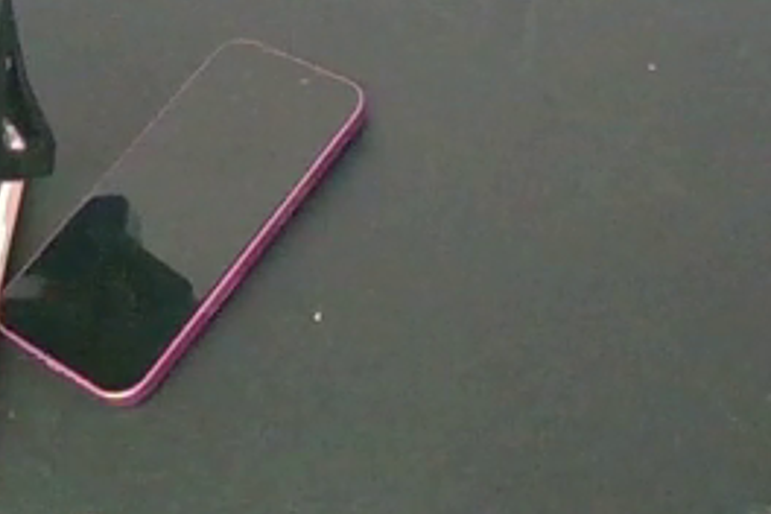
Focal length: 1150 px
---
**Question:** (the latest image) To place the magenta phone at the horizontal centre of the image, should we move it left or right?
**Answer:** right

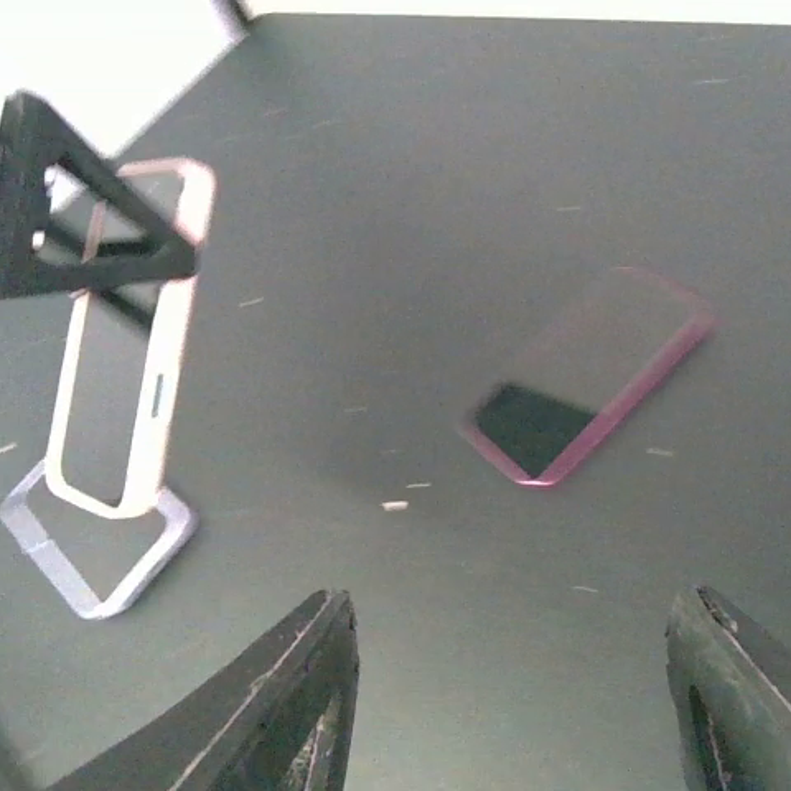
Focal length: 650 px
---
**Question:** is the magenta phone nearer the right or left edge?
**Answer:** right

